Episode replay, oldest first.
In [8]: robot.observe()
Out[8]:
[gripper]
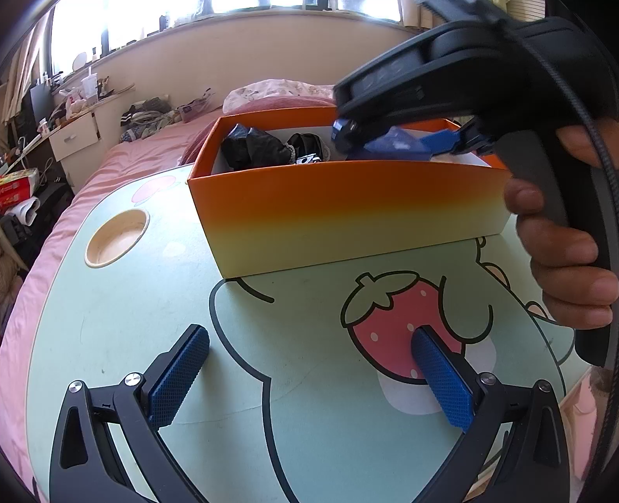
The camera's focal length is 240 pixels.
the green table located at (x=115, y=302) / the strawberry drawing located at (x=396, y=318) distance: 178 mm.
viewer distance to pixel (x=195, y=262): 147 mm.
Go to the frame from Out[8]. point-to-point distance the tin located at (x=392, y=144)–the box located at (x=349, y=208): 71 mm.
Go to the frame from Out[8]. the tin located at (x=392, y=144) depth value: 149 mm.
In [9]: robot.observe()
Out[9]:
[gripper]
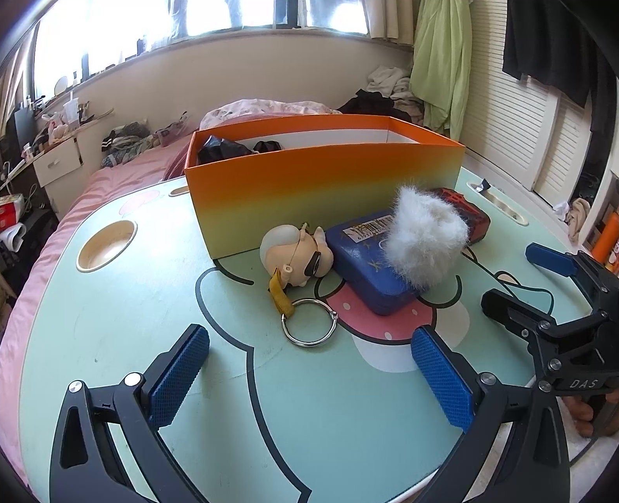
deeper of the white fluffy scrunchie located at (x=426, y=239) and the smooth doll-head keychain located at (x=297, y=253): The smooth doll-head keychain.
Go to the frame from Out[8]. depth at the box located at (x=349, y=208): 121 mm.
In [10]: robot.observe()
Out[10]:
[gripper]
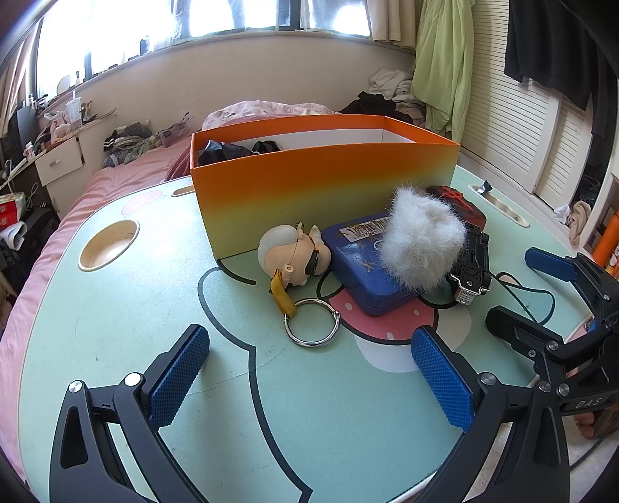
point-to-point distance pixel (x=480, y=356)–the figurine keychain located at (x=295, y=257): 119 mm.
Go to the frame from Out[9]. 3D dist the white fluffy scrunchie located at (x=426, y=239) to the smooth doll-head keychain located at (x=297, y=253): 64 mm.
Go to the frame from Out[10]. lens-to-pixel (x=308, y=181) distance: 145 mm.
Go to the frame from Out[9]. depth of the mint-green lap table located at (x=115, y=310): 118 mm.
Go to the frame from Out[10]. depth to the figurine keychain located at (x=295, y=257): 122 mm.
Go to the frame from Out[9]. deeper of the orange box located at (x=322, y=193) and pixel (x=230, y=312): The orange box located at (x=322, y=193).
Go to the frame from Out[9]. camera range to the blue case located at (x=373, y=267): 124 mm.
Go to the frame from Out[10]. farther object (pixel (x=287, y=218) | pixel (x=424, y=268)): Pixel (x=287, y=218).
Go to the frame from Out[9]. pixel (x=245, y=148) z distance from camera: 194 mm.
